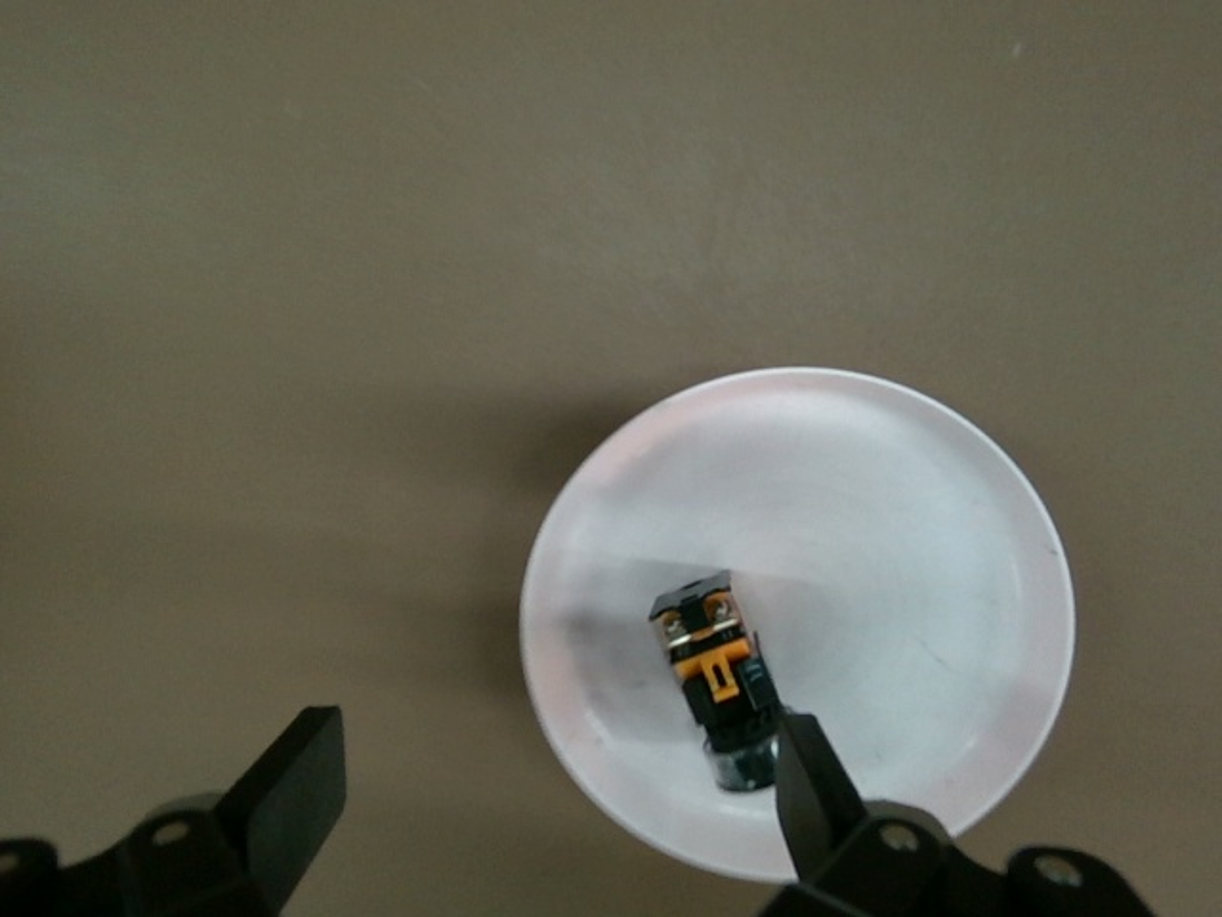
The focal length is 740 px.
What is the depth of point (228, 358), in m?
0.275
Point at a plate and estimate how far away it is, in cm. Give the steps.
Location: (888, 545)
Edges: (529, 689), (1060, 546)
Apparent size = sqrt((1060 - 529)**2 + (689 - 546)**2) = 550 px
True size ~ 18.5 cm
Depth = focal length * true size / apparent size = 740 * 18.5 / 550 = 24.9 cm
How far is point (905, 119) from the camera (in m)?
0.240
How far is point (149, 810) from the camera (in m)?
0.307
